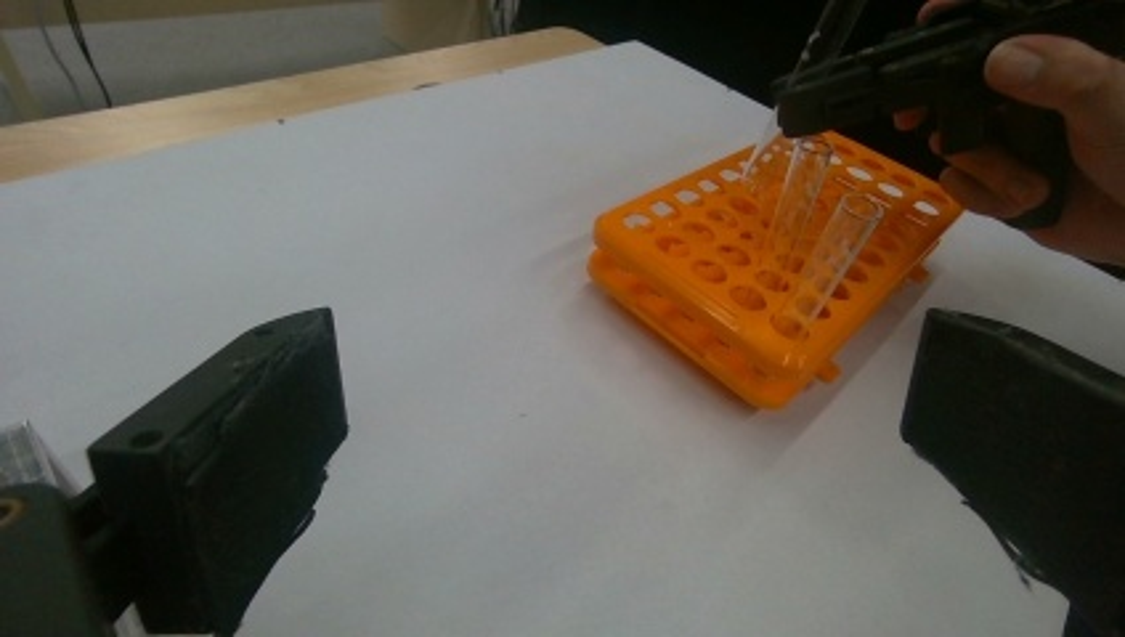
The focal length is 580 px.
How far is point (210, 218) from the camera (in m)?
0.315
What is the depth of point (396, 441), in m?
0.239
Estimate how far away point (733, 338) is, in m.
0.254
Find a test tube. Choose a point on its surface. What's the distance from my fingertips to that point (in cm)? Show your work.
Where the fingertips would meet: pixel (613, 329), depth ≈ 11.2 cm
Test tube: pixel (858, 213), depth ≈ 20.6 cm
Ahead = object depth - fingertip depth = 20.6 - 11.2 = 9.4 cm
Right of the fingertips ≈ 9.7 cm
Down from the fingertips ≈ -4.0 cm
Straight-line distance = √(ahead² + right² + down²) = √(9.4² + 9.7² + (-4.0)²) = 14.1 cm
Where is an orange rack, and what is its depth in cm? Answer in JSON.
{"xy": [680, 266], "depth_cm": 27.3}
